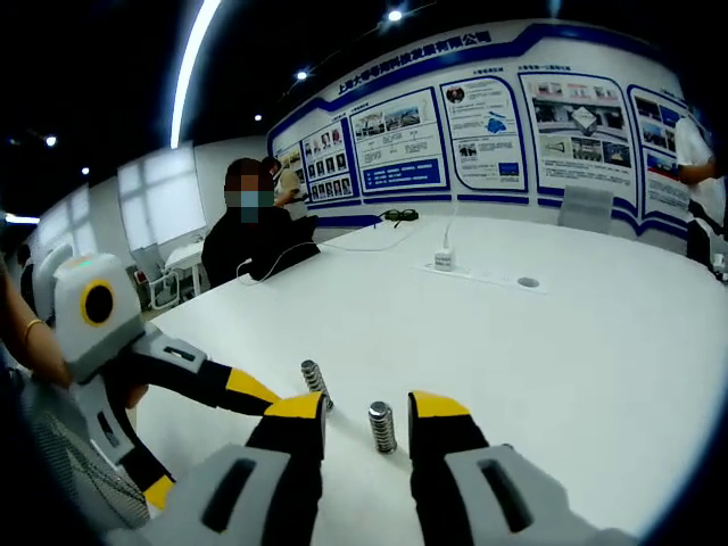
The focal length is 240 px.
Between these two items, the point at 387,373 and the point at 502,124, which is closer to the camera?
the point at 387,373

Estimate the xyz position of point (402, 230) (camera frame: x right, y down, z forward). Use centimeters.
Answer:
(12.6, -18.9, 86.9)

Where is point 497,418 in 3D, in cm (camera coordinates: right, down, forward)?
(11.1, 11.7, 15.8)

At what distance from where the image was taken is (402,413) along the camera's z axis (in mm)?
188

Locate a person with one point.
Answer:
(251,233)

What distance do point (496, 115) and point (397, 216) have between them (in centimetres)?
150.6

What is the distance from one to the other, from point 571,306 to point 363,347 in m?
0.32

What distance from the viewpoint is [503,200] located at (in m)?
1.77

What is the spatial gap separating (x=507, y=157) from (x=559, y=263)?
1.70m

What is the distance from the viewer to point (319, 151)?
121.78 inches

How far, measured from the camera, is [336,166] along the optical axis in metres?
3.00

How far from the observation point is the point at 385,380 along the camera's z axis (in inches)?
9.07

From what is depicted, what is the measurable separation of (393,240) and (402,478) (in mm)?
671

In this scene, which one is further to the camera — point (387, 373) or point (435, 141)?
point (435, 141)

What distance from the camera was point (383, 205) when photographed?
2768 millimetres

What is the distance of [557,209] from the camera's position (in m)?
1.44

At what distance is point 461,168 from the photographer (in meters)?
1.92

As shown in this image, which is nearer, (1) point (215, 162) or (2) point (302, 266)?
(2) point (302, 266)
